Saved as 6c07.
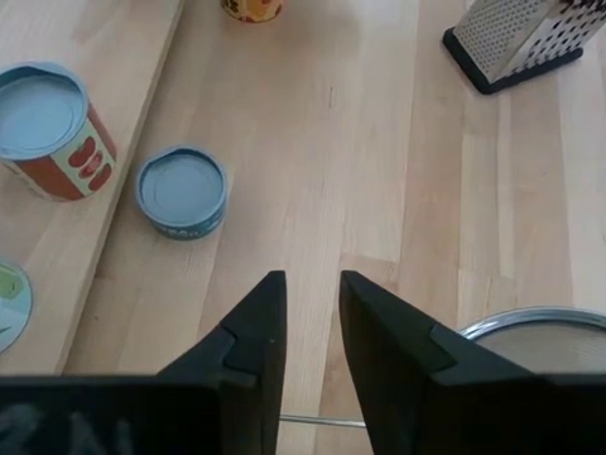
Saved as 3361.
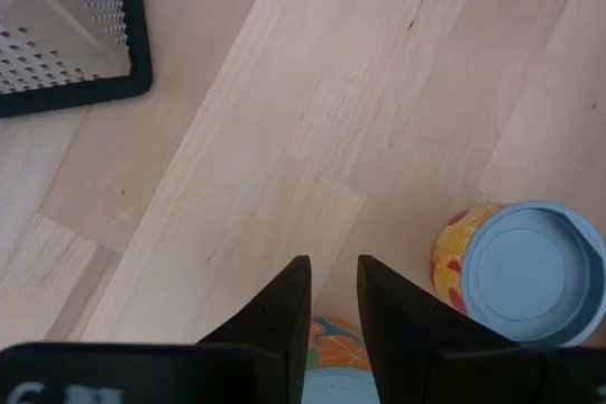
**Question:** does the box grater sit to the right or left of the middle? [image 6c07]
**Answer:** right

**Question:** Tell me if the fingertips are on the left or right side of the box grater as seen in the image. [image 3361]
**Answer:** right

